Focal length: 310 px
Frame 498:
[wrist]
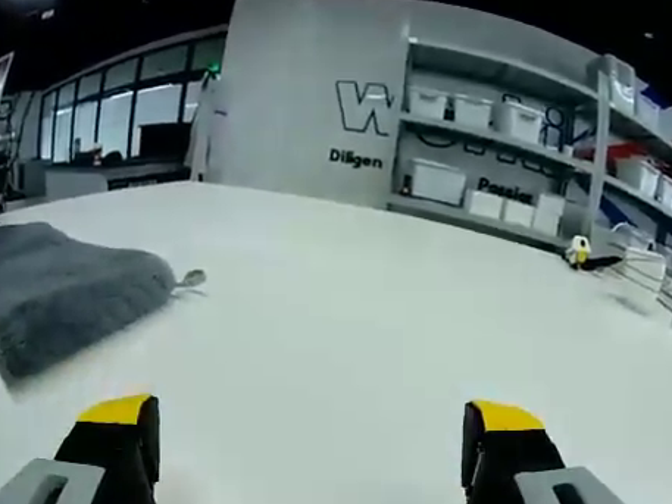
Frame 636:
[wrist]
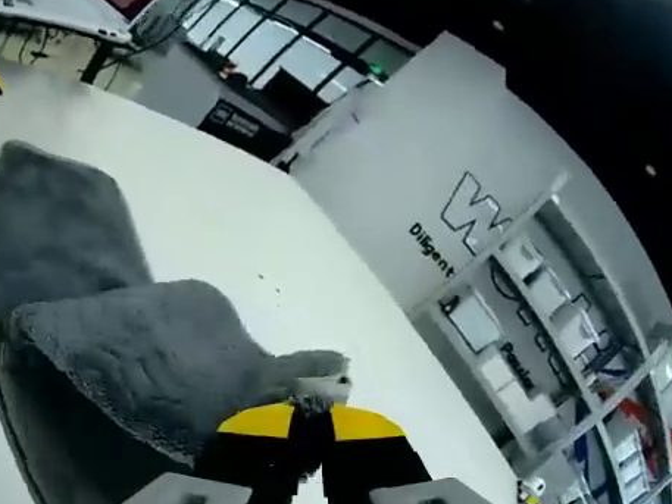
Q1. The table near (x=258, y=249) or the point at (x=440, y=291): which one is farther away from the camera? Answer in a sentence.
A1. The point at (x=440, y=291) lies farther out.

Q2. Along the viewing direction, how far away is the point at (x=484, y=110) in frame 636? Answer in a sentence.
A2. Its depth is about 7.7 ft.

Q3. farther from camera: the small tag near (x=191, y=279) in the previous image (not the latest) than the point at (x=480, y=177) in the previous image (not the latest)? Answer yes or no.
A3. No.

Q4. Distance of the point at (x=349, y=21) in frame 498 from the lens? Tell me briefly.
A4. Depth: 7.3 ft.

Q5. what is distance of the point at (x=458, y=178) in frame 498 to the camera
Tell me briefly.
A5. Somewhere near 6.8 ft.

